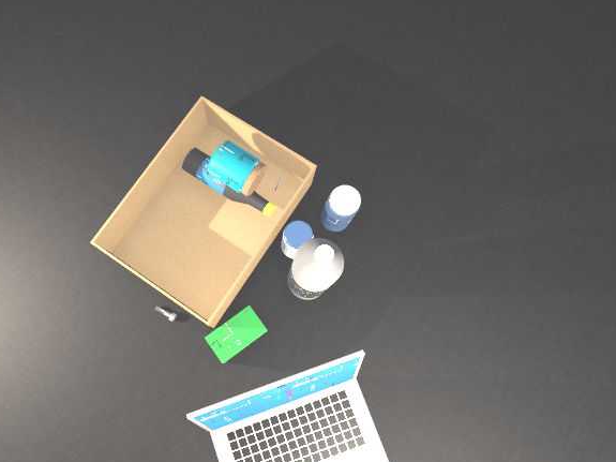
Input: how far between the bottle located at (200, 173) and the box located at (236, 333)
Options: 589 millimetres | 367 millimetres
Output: 367 millimetres
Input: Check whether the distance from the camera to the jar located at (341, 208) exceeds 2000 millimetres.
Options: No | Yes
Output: No
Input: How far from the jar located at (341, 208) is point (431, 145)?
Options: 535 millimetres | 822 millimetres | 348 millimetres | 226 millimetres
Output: 348 millimetres
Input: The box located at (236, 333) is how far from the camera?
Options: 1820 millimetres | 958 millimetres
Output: 958 millimetres
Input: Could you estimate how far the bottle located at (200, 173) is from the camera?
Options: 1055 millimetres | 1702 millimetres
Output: 1055 millimetres
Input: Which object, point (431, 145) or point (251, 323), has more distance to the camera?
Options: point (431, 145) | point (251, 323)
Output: point (431, 145)
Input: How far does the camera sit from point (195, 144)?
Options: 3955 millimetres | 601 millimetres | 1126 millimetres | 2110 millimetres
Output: 1126 millimetres
